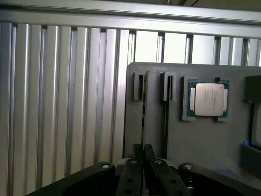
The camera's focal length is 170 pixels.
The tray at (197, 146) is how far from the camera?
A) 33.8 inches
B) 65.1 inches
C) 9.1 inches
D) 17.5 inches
C)
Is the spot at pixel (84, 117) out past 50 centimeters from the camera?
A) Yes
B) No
B)
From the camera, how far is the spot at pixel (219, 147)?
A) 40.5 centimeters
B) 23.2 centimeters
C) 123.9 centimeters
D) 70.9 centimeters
B)
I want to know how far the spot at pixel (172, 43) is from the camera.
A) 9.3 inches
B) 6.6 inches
A)
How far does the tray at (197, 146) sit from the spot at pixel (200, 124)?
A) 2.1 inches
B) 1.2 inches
B)
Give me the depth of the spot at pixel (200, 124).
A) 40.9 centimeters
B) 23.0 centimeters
B)
